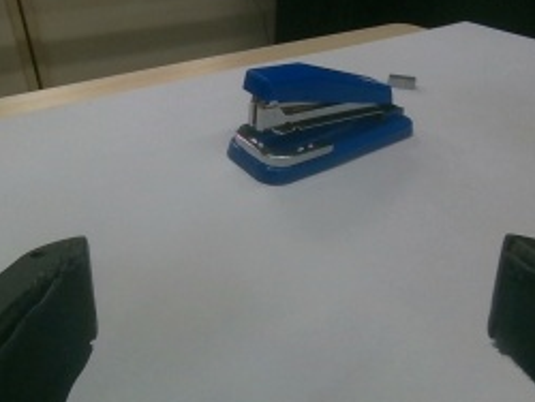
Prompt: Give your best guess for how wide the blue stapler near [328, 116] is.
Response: 6.7 centimetres wide.

